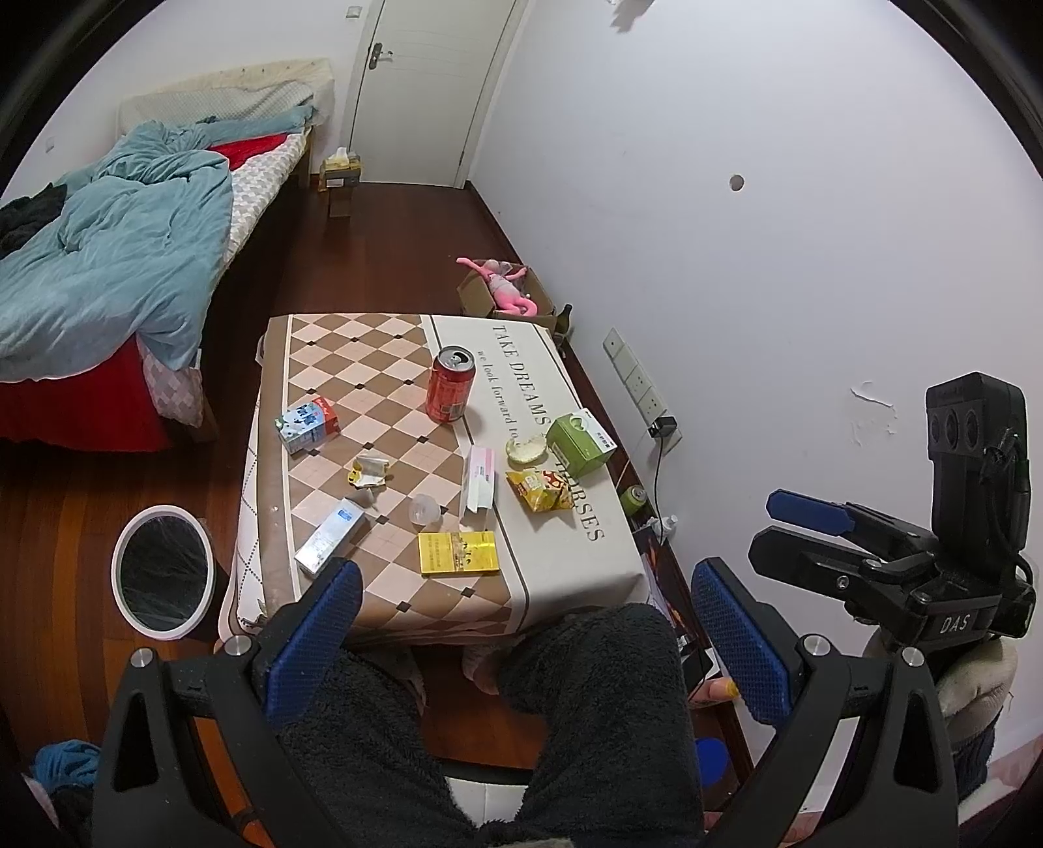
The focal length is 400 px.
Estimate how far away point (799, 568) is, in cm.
14.4
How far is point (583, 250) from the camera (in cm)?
139.3
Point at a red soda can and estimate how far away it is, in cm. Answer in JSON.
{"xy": [450, 381], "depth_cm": 54.6}
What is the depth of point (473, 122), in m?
2.021
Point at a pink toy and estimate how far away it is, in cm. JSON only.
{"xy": [497, 275], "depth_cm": 140.3}
